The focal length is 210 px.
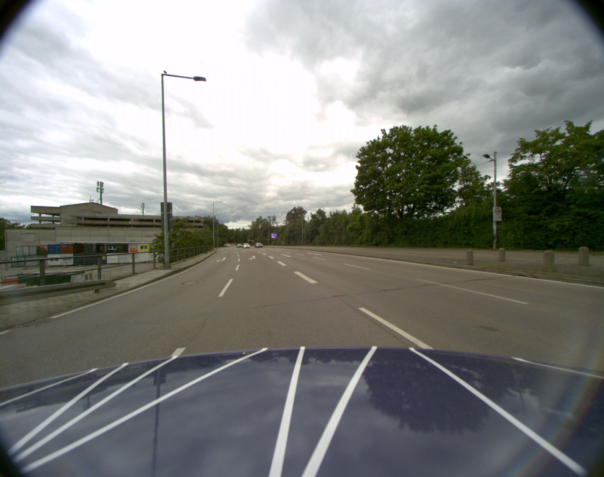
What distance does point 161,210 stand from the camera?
12150 mm

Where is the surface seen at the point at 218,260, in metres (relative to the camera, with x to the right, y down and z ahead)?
(-7.98, 1.89, 19.91)

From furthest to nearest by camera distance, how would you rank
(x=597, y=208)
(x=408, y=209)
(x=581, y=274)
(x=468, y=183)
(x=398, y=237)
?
(x=398, y=237), (x=408, y=209), (x=468, y=183), (x=597, y=208), (x=581, y=274)

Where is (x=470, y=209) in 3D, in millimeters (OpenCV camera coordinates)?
(16047, -3045, 20373)

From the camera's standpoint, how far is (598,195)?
15960 millimetres

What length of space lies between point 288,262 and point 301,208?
189 feet

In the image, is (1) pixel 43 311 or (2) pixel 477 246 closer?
(1) pixel 43 311

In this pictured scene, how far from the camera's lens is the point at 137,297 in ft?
23.0

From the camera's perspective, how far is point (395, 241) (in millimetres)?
36598

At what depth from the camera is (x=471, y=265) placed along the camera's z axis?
32.3 feet

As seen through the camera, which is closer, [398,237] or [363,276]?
[363,276]

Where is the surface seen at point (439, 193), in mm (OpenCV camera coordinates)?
(14167, -4947, 21998)

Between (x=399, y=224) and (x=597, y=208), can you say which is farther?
(x=399, y=224)

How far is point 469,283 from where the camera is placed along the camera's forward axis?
7148 millimetres

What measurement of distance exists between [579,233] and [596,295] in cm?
1418

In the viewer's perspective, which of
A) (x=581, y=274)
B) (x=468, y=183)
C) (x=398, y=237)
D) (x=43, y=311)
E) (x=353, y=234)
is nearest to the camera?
(x=43, y=311)

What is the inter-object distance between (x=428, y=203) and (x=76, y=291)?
111 feet

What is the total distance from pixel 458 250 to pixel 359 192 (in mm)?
13213

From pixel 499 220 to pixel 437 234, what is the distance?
5607 millimetres

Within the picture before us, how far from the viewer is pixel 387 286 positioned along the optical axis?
6997 millimetres

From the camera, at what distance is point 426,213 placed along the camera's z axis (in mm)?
24724

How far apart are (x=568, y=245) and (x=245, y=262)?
23443 mm

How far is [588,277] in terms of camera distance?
6850 mm
